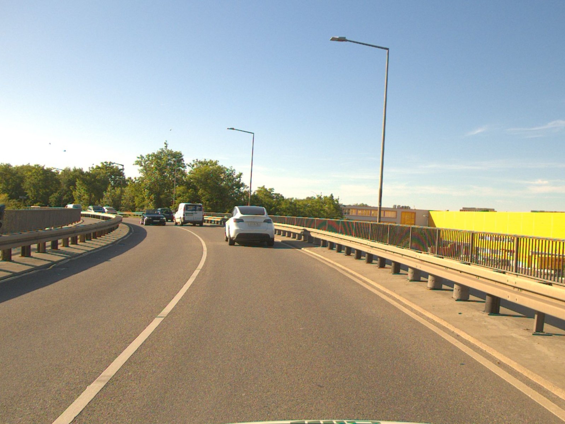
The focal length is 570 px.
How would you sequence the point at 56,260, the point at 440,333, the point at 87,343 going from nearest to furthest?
1. the point at 87,343
2. the point at 440,333
3. the point at 56,260

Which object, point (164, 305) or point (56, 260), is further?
point (56, 260)

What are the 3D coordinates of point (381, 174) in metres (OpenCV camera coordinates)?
(4.44, -1.60, 25.30)

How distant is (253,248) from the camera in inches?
868

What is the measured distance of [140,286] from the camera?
11.4 meters

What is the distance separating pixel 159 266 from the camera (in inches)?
590

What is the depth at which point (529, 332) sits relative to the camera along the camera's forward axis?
682 cm

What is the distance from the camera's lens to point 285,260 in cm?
1754

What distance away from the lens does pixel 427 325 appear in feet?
25.5

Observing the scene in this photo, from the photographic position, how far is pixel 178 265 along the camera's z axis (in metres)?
15.4

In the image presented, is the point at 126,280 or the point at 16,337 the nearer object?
the point at 16,337

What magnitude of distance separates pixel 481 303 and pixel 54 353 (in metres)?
6.34

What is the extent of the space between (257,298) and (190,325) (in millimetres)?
2526

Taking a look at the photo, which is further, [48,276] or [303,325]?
[48,276]

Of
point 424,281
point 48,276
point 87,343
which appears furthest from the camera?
point 48,276

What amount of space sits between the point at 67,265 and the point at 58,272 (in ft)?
4.76

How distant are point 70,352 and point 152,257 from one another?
11.5 metres

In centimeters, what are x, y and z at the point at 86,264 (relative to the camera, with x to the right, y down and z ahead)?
(-527, 134, 1560)

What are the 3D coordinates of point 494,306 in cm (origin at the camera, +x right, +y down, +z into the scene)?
(307, 131, 817)

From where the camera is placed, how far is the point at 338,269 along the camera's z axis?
49.0 feet

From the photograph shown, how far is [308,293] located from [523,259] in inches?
220

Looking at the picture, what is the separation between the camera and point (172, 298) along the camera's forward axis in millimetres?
9796

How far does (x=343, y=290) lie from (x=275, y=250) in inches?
408
